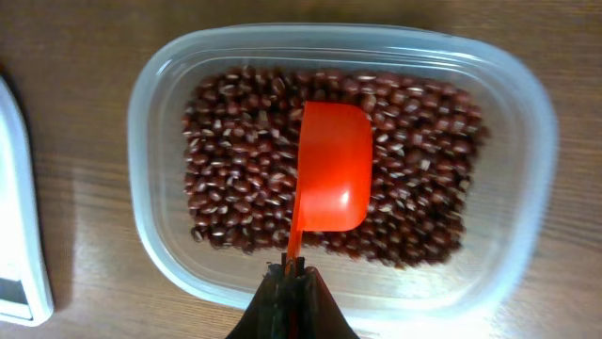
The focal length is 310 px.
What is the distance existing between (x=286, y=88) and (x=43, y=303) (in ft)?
0.849

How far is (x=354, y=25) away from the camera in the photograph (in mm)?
168

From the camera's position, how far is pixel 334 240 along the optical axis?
0.525 feet

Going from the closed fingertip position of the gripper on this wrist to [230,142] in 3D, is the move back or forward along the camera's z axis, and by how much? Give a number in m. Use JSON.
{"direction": "forward", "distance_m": 0.052}

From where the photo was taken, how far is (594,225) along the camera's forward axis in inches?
6.97

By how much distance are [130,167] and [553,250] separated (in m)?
0.273

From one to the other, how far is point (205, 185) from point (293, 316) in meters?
0.094

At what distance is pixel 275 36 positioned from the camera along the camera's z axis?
0.555ft

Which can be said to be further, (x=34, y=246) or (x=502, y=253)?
(x=34, y=246)

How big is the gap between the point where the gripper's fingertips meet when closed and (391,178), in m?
0.074

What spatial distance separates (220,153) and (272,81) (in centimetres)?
4.2

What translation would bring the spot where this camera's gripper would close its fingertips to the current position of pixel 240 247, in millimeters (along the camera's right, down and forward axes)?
(-29, 5, 61)

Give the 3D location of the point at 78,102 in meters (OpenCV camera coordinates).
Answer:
(-0.152, -0.046, 0.209)

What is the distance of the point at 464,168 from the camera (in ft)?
0.444

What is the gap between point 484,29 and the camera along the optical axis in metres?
0.164

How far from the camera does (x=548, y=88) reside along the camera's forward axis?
0.165 metres

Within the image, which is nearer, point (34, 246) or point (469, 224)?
point (469, 224)

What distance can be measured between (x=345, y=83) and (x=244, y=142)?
0.054m

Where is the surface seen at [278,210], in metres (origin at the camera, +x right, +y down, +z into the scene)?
(-0.010, 0.020, 0.151)

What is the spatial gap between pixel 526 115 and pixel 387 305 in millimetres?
145

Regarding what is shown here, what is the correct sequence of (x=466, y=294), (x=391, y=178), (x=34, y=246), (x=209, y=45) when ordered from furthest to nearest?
(x=34, y=246) → (x=466, y=294) → (x=209, y=45) → (x=391, y=178)

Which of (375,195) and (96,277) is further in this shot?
(96,277)

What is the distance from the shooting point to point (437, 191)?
0.143 m

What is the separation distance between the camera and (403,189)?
14.7 centimetres

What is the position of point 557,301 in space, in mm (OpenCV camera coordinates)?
(162, 83, 190)

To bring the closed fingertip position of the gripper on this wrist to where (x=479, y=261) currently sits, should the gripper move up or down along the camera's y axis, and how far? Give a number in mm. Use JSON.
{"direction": "down", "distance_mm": 24}

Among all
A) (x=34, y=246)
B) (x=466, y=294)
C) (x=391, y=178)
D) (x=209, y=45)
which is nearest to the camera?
(x=391, y=178)
